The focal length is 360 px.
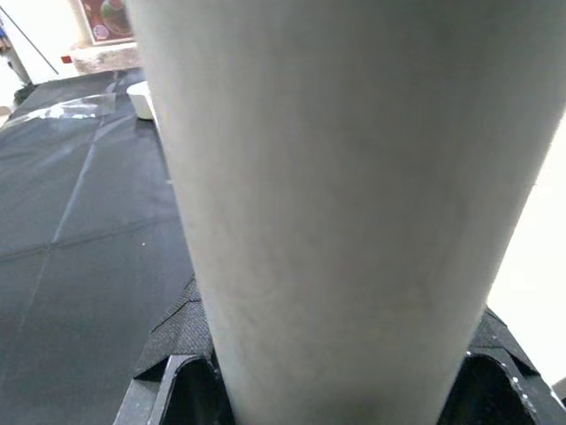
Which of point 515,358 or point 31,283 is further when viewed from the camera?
point 31,283

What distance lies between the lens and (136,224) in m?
0.338

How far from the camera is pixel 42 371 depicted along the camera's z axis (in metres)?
0.226

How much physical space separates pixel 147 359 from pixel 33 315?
0.859ft

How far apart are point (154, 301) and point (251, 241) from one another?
24.1 centimetres

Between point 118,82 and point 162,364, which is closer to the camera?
point 162,364

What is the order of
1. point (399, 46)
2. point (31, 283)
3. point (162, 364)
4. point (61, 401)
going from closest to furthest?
point (399, 46) → point (162, 364) → point (61, 401) → point (31, 283)

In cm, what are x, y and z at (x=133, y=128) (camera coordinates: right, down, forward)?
(-21.7, -11.5, 52.1)

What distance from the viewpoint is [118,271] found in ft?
0.952

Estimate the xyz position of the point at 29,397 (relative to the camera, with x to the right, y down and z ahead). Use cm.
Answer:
(-14.9, 11.0, 21.3)

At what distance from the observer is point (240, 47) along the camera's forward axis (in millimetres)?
36

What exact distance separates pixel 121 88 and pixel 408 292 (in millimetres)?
771

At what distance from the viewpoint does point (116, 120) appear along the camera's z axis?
1.814 feet

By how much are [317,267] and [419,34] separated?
29mm

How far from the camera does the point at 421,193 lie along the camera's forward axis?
42 millimetres

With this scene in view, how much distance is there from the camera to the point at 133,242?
0.318 metres

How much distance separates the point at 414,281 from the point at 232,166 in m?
0.028

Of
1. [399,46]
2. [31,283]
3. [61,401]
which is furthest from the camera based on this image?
[31,283]

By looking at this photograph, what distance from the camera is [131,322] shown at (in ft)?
0.817

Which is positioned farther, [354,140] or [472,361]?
[472,361]

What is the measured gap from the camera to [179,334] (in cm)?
6.4

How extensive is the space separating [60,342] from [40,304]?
0.047 m

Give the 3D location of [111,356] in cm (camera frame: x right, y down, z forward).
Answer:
(-11.0, 9.4, 23.0)
